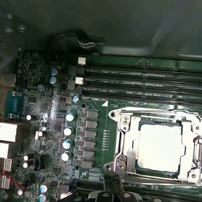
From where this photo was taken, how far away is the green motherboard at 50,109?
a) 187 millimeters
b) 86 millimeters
a) 187 millimeters
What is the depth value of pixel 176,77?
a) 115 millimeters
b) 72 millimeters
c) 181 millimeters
c) 181 millimeters
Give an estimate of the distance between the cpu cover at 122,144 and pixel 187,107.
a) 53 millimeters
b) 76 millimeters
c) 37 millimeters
b) 76 millimeters
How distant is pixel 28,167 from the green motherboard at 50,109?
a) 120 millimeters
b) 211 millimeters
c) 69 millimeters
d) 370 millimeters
c) 69 millimeters
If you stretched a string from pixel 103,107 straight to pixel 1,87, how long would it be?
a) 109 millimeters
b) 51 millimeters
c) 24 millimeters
a) 109 millimeters
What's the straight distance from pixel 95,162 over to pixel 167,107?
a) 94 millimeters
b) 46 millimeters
a) 94 millimeters
